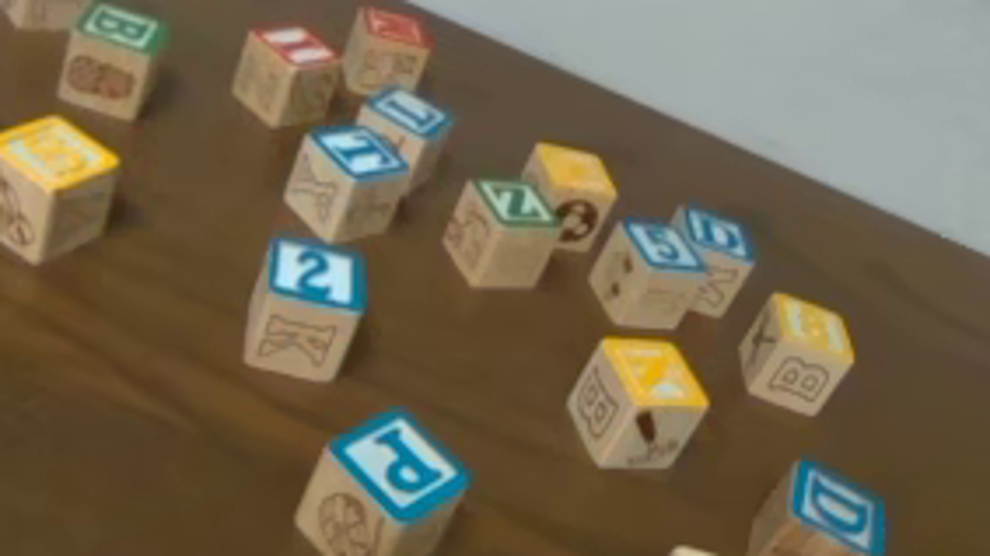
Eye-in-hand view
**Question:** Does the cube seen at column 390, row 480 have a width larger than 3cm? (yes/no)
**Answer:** Yes.

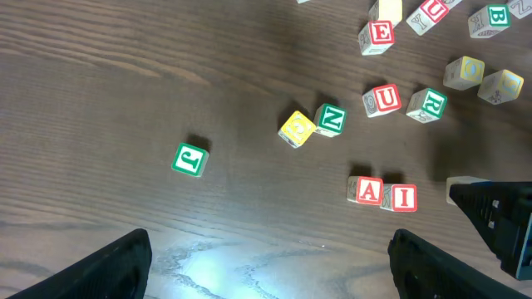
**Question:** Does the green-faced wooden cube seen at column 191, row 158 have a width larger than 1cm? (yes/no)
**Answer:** Yes.

